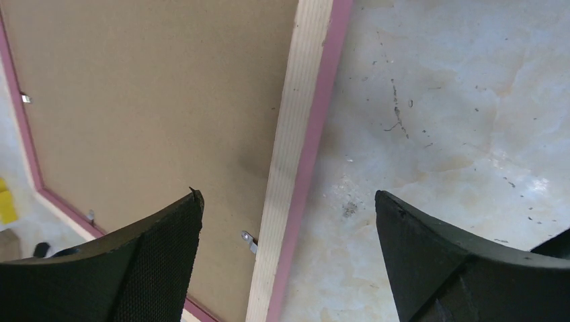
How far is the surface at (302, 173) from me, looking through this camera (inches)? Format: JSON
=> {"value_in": 7.5}
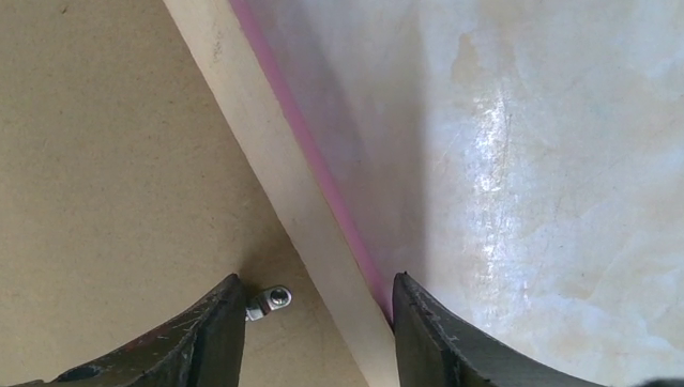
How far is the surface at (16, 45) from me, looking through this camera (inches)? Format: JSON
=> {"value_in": 5.6}
